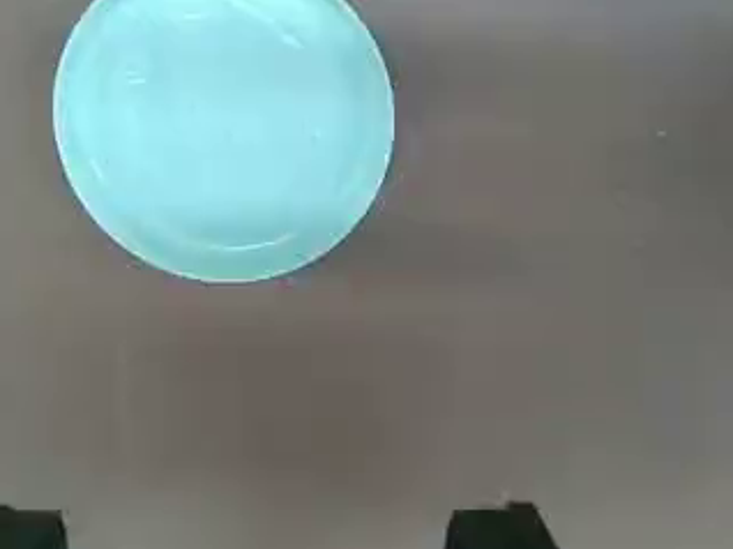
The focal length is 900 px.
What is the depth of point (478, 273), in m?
0.531
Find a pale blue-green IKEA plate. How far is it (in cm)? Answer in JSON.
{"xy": [222, 84], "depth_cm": 49.1}
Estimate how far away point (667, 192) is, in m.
0.513
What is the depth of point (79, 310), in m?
0.541
